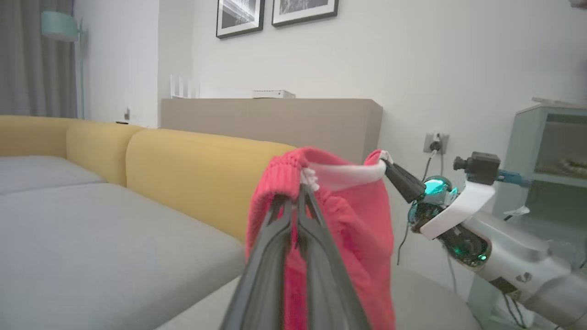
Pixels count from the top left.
(1) Checking: how far is pixel x=204, y=215 from my camera right now? No need to be exact.
Solution: From the viewpoint of this photo, pixel x=204, y=215 is 99 cm away.
(2) Depth to pixel x=281, y=118, please. No need to be exact.
Solution: Pixel x=281, y=118 has a depth from the camera of 106 cm.
(3) Taking depth into account, what's the distance between pixel x=197, y=136 and pixel x=479, y=147? No need to be exact.
Solution: Measured point to point, pixel x=197, y=136 and pixel x=479, y=147 are 123 cm apart.
